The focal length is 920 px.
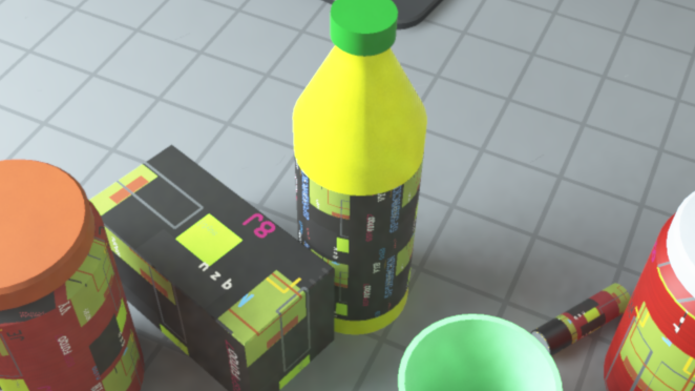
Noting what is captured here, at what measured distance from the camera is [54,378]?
44.4 cm

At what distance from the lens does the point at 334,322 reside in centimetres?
54.2

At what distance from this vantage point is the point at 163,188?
1.720 feet

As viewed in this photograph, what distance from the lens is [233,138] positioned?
2.144 feet

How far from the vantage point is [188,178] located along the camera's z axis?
1.738 ft

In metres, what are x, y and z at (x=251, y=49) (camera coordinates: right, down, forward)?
(-0.075, -0.113, 0.716)

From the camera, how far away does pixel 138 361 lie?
0.51m

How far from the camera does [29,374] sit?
43.5 cm

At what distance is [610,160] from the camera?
645 mm

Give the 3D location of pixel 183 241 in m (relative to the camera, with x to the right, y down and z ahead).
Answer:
(-0.089, 0.025, 0.500)

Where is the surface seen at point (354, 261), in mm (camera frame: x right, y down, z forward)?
(4, 35, 493)

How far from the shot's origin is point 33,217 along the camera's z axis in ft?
1.37
